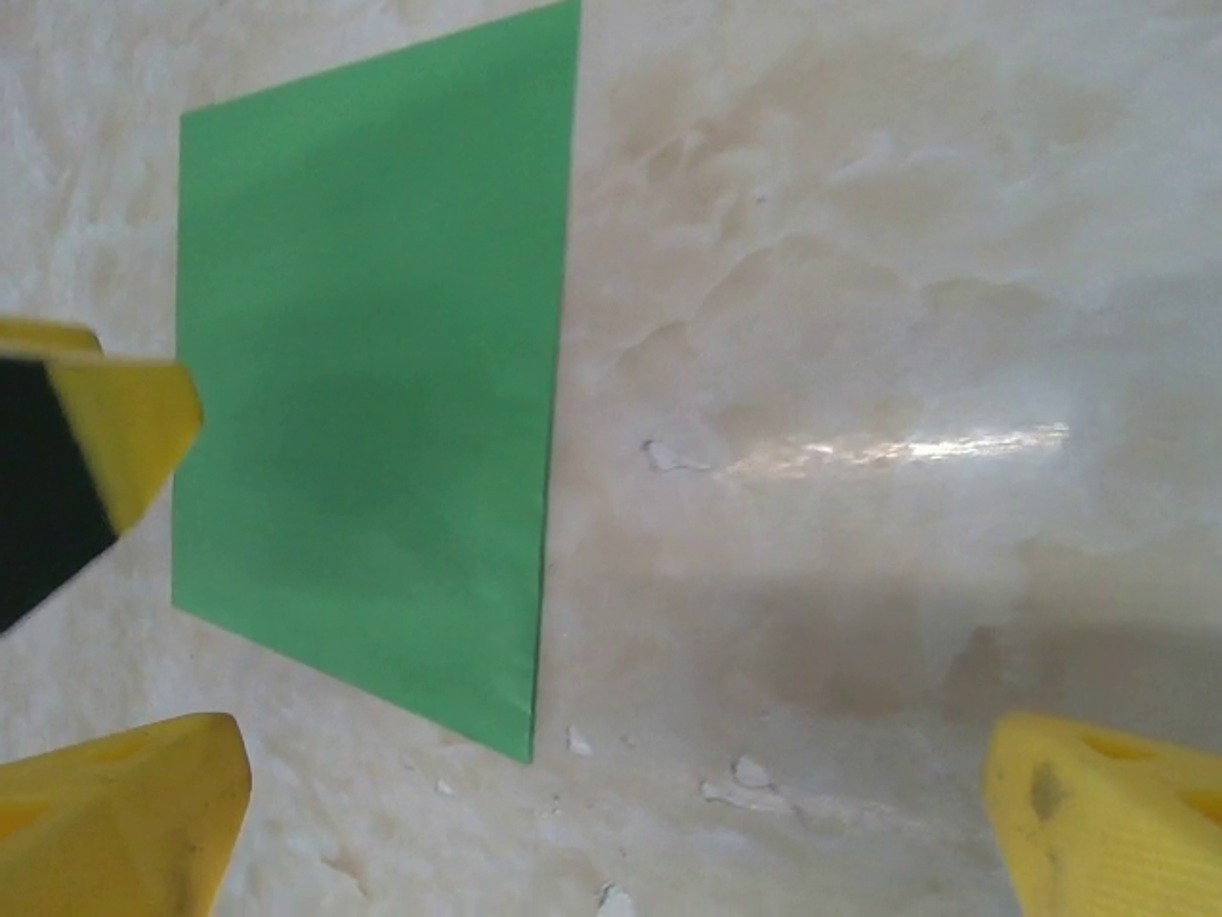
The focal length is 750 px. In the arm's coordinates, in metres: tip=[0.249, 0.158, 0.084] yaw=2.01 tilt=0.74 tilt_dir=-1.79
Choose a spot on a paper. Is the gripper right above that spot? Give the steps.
Paper: pixel (373, 363)
Where the gripper would land: (826, 631)
Offset right in the image ≈ -0.142 m
Offset up in the image ≈ 0.063 m
Image right, in the arm's axes = (cos(yaw), sin(yaw)) = (cos(2.01), sin(2.01)) = (-0.425, 0.905)
Image up, in the arm's axes = (-sin(yaw), cos(yaw)) = (-0.905, -0.425)
Move = offset right * image right + offset up * image up = -0.142 * (-0.425, 0.905) + 0.063 * (-0.905, -0.425) = (0.003, -0.155) m
Goal = tip + move = (0.249, 0.158) + (0.003, -0.155) = (0.252, 0.003) m
Distance to move = sqrt(0.003^2 + (-0.155)^2) = 0.155 m
Lined up (within 0.02 m)? 0.155 >= 0.02, so no
